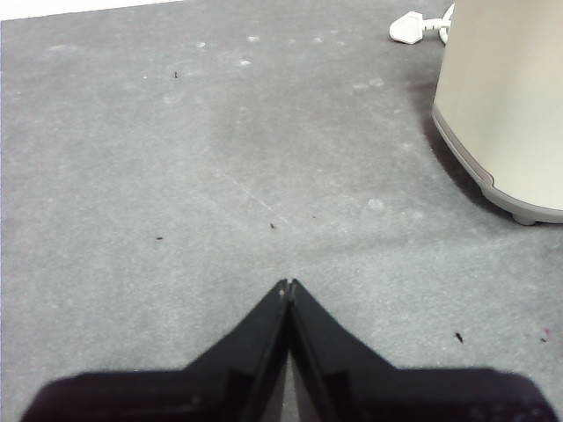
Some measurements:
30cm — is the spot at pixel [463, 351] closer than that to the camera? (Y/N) Y
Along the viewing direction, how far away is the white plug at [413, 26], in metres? 0.451m
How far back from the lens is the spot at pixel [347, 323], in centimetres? 20.7cm
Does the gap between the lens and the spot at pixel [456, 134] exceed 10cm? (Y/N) Y
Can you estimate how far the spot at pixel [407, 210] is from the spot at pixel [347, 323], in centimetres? 9.6cm
